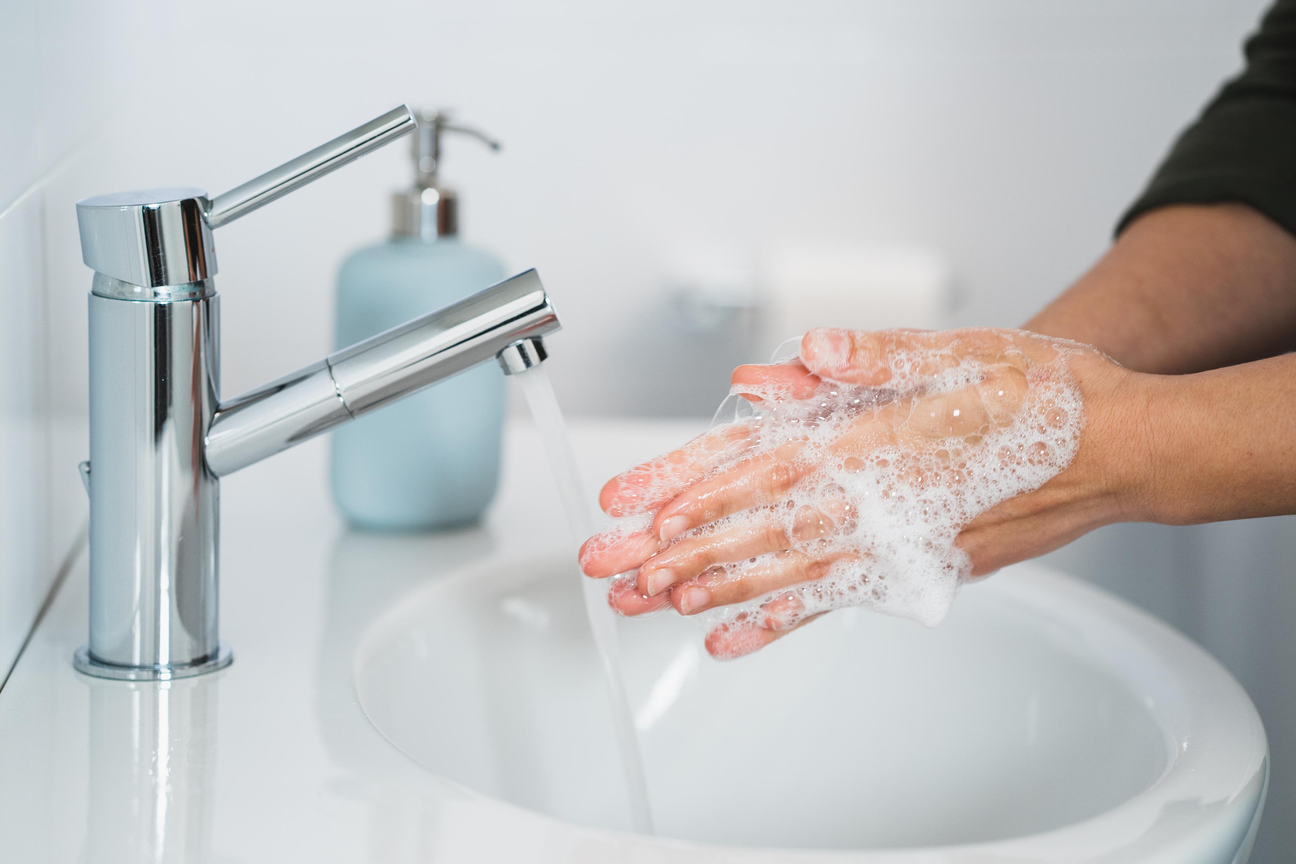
How much farther the soap dispenser pump @ (x=443, y=419) is than the chrome faucet @ (x=214, y=433) from the camera: 0.157m.
How much farther the spot at (x=1181, y=593) is than the spot at (x=1218, y=481) from the camera: 0.183m.
How much farther the dispenser bottle cap @ (x=427, y=191) is than the spot at (x=720, y=566) from the camera: 0.126m.
Seen from the camera, the spot at (x=989, y=727) lies at a depth of 0.699m.
The distance of the chrome faucet @ (x=214, y=433) from the dispenser bottle cap @ (x=427, y=191) is about 0.192m.
The actual distance between the spot at (x=720, y=566) and the soap dispenser pump @ (x=443, y=419) is close to 0.174m.
